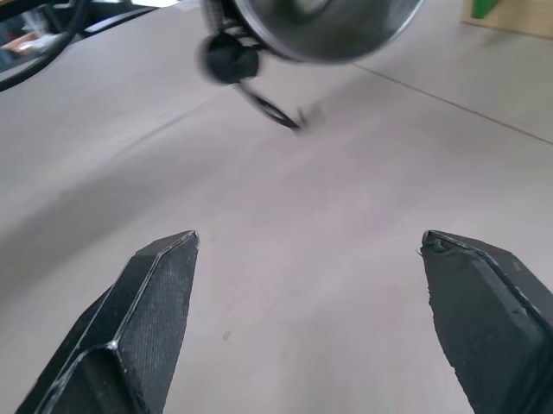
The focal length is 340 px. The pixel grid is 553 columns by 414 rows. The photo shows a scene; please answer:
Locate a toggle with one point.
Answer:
(227, 59)

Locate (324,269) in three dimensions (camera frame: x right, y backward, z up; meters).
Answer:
(0.023, -0.156, -0.028)

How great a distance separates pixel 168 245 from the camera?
3.23 inches

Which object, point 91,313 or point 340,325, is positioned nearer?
point 91,313

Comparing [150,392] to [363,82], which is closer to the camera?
[150,392]

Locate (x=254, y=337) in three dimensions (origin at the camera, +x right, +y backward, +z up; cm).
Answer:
(-0.8, -14.0, -5.4)

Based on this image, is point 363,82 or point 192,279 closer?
point 192,279

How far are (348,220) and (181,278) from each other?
10.6 cm

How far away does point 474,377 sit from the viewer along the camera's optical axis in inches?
2.83

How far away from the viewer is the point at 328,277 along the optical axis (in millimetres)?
153

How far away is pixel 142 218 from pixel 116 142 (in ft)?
0.331

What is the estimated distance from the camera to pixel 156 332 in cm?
6.9

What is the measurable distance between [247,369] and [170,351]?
6.4 centimetres

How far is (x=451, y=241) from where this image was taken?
0.085 metres

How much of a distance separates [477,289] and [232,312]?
10.4 centimetres

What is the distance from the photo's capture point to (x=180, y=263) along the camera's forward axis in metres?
0.086

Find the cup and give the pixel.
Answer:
(320, 26)

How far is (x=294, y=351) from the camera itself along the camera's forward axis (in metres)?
0.134

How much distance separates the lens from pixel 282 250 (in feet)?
0.552
